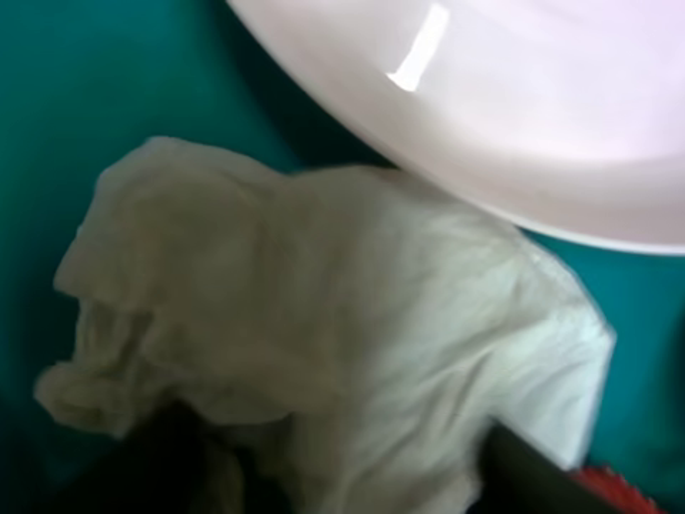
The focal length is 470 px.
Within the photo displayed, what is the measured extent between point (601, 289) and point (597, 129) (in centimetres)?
3.4

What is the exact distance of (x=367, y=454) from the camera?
0.072 metres

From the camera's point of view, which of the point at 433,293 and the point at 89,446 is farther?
the point at 89,446

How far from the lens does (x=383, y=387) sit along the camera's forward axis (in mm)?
72

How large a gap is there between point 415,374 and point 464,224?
0.083 feet

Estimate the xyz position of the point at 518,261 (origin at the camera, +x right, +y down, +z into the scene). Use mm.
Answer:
(29, 1, 78)

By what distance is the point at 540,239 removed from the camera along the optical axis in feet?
0.312

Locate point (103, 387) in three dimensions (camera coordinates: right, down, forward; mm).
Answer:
(-41, 22, 77)

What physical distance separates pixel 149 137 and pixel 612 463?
12.2cm

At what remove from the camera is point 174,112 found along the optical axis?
87mm

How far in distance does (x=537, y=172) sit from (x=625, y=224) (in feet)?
0.057

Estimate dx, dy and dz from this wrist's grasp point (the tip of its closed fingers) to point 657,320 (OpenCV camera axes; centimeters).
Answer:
(7.3, -2.0, 0.8)

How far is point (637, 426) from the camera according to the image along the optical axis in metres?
0.106

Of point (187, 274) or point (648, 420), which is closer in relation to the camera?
point (187, 274)

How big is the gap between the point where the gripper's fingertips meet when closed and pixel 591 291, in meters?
0.063

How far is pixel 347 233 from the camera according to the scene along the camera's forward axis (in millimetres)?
72

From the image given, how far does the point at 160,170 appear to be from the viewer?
0.247ft

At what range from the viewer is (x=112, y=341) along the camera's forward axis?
0.249 feet

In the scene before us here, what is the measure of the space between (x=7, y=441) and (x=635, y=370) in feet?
0.441

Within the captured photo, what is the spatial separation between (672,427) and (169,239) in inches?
4.57

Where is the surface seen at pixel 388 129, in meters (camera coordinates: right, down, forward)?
(0.008, -0.022, 0.080)

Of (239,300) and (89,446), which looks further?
(89,446)

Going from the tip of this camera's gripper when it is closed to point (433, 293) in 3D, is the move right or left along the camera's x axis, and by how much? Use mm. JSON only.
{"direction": "right", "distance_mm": 18}

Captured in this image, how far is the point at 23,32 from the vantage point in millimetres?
82
